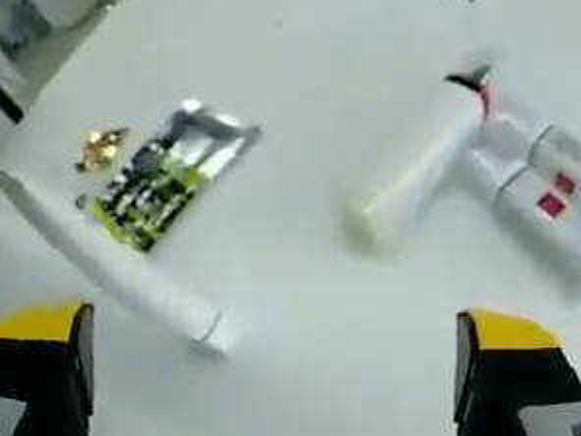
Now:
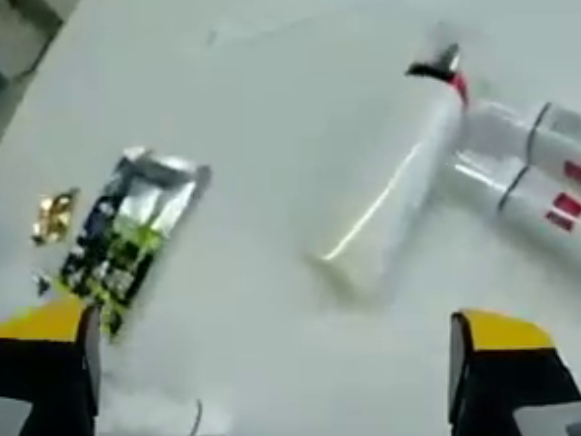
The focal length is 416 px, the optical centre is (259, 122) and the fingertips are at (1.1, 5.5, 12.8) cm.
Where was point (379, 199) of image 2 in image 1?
[405, 168]
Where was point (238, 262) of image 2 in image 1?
[273, 207]
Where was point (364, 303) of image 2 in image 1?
[381, 253]
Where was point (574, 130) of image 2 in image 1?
[569, 149]
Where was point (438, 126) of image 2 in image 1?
[462, 126]
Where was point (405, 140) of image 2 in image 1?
[433, 132]
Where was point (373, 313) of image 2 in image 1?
[389, 262]
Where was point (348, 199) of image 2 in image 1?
[379, 170]
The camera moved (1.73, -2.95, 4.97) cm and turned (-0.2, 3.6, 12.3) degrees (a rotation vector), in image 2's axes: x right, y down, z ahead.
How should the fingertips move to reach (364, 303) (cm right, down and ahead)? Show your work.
Same point in image 1: (381, 253)
Lens distortion: too large to triangulate
Depth by eye ~ 20.2 cm
Right of the camera ~ 5.6 cm
Down from the camera ~ 9.7 cm
From the fingertips = (right, down, depth) - fingertips = (5.6, 9.7, 20.2) - (1.1, 5.5, 12.8) = (4.5, 4.2, 7.4) cm
Between the fingers? no
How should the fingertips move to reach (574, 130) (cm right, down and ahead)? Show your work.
Same point in image 1: (569, 149)
Lens distortion: too large to triangulate
Depth by eye ~ 16.5 cm
Right of the camera ~ 15.8 cm
Down from the camera ~ 0.4 cm
From the fingertips = (right, down, depth) - fingertips = (15.8, 0.4, 16.5) - (1.1, 5.5, 12.8) = (14.7, -5.1, 3.7) cm
Between the fingers? no
